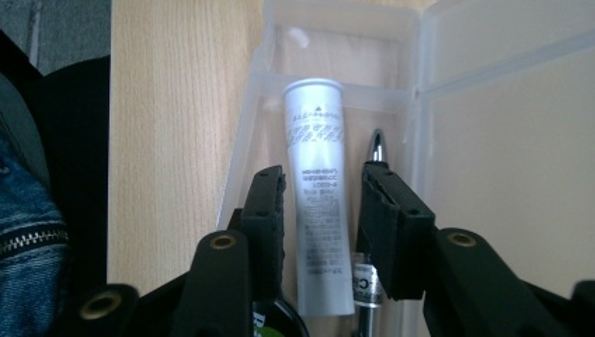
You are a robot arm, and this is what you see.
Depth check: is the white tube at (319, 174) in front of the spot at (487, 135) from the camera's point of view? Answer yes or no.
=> yes
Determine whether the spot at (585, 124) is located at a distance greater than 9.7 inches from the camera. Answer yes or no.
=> no
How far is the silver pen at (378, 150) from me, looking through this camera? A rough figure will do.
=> Maybe 0.13 meters.
